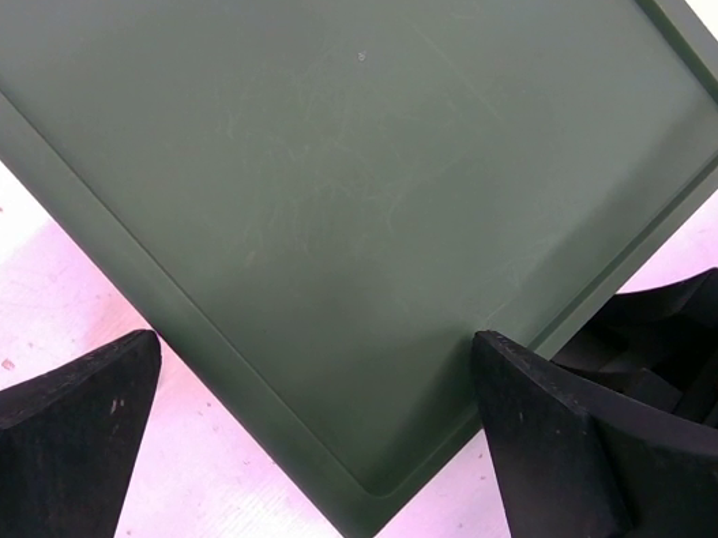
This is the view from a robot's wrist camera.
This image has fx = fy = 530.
What distance is the point at (345, 181) from the camera at? Round it.
About 15 cm.
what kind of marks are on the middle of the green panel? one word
scratches
Of the spot at (149, 466) and the spot at (491, 403), which sits deeper in the scene?
The spot at (149, 466) is more distant.
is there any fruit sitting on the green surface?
no, it's empty
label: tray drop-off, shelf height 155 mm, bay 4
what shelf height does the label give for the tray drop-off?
the label gives a shelf height of 155 mm.
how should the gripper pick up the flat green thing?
pinch it by its raised rim and keep it level as you lift.
